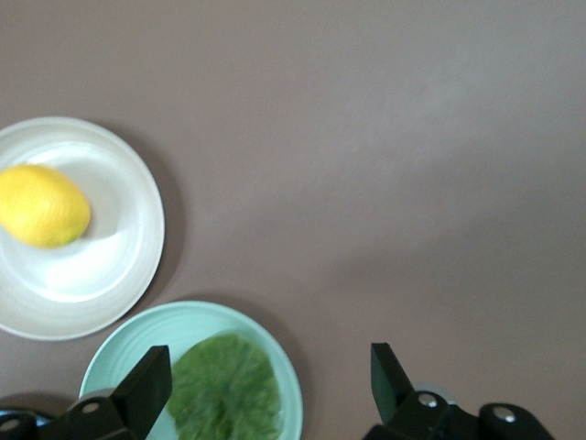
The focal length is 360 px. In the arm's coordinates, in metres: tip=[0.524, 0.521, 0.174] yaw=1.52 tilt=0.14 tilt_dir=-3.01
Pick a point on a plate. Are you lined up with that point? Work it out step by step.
Plate: at (66, 292)
Going straight down, the gripper lands at: (287, 289)
Error right in the picture ~ -0.204 m
Error up in the picture ~ 0.002 m
Picture right, in the arm's axes = (cos(yaw), sin(yaw)) = (cos(1.52), sin(1.52)) = (0.051, 0.999)
Picture up, in the arm's axes = (-sin(yaw), cos(yaw)) = (-0.999, 0.051)
Move = error right * picture right + error up * picture up = -0.204 * (0.051, 0.999) + 0.002 * (-0.999, 0.051) = (-0.012, -0.204) m
Goal = tip + move = (0.524, 0.521) + (-0.012, -0.204) = (0.512, 0.317) m
Distance to move = sqrt((-0.012)**2 + (-0.204)**2) = 0.204 m
Lined up (within 0.02 m)? 0.204 >= 0.02, so no
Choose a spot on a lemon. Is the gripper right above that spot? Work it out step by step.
Lemon: at (46, 213)
Going straight down, the gripper lands at: (287, 289)
Error right in the picture ~ -0.187 m
Error up in the picture ~ 0.073 m
Picture right, in the arm's axes = (cos(yaw), sin(yaw)) = (cos(1.52), sin(1.52)) = (0.051, 0.999)
Picture up, in the arm's axes = (-sin(yaw), cos(yaw)) = (-0.999, 0.051)
Move = error right * picture right + error up * picture up = -0.187 * (0.051, 0.999) + 0.073 * (-0.999, 0.051) = (-0.082, -0.183) m
Goal = tip + move = (0.524, 0.521) + (-0.082, -0.183) = (0.442, 0.338) m
Distance to move = sqrt((-0.082)**2 + (-0.183)**2) = 0.201 m
Lined up (within 0.02 m)? 0.201 >= 0.02, so no
